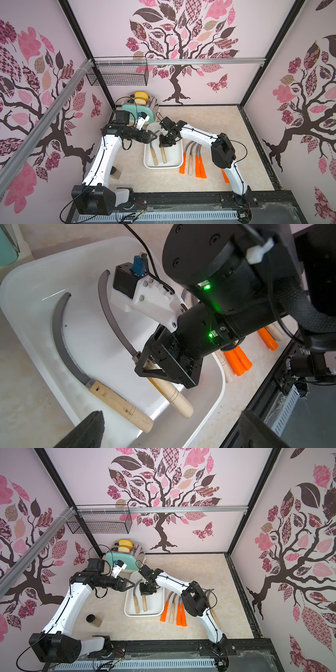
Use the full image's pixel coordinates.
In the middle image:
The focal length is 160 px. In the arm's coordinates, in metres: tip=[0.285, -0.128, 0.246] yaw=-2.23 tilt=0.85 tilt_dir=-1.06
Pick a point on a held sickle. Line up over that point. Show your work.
Held sickle: pixel (177, 398)
Going straight down, the gripper lands at: (120, 395)
Gap right in the image ≈ 0.077 m
Gap up in the image ≈ -0.003 m
Image right, in the arm's axes = (cos(yaw), sin(yaw)) = (cos(-2.23), sin(-2.23)) = (-0.612, -0.790)
Image up, in the arm's axes = (-sin(yaw), cos(yaw)) = (0.790, -0.612)
Move = gap right × image right + gap up × image up = 0.077 × (-0.612, -0.790) + (-0.003) × (0.790, -0.612) = (-0.049, -0.059) m
New position = tip + move = (0.285, -0.128) + (-0.049, -0.059) = (0.236, -0.187) m
Length of the move = √((-0.049)² + (-0.059)²) = 0.077 m
Lined up to begin with (within 0.02 m)? 0.077 ≥ 0.02, so no
